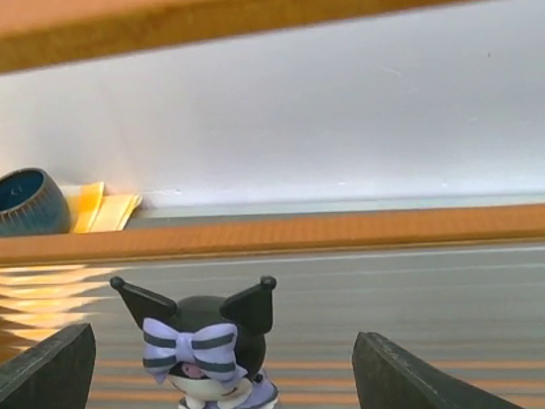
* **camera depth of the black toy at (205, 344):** 148 mm
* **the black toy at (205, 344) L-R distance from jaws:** 4 mm left
